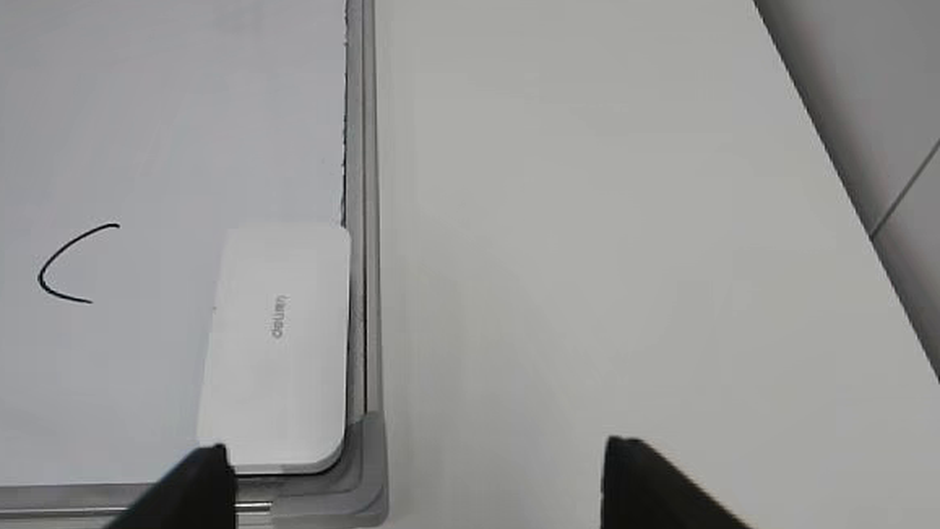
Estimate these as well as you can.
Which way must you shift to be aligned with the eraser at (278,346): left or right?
left
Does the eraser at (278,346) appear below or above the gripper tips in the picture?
above
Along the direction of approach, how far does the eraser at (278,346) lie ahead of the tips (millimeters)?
220
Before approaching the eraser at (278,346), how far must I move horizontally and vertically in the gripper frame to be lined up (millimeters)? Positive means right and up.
[-57, -80]
